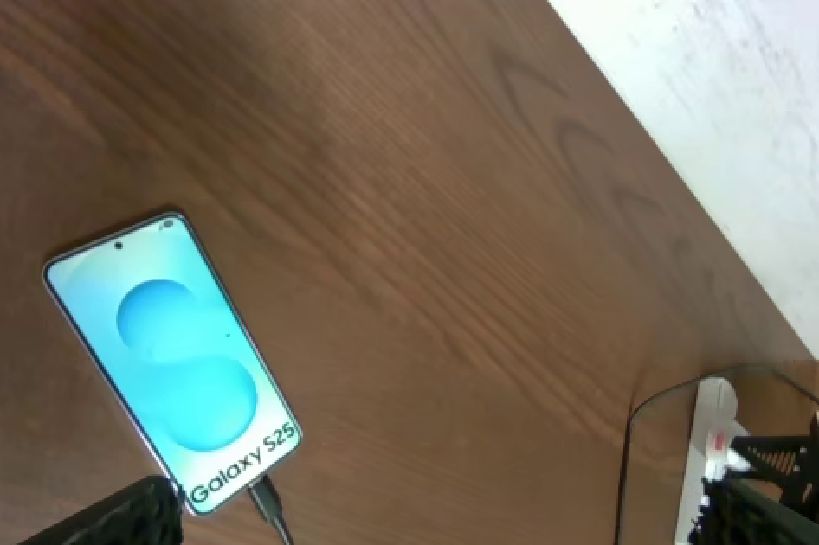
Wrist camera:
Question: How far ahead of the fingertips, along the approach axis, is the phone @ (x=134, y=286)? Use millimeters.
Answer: 174

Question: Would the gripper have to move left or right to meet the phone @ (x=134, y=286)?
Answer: left

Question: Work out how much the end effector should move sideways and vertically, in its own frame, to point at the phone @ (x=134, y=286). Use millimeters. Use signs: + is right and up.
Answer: (-145, -34)

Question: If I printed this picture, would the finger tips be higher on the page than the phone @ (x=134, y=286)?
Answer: no

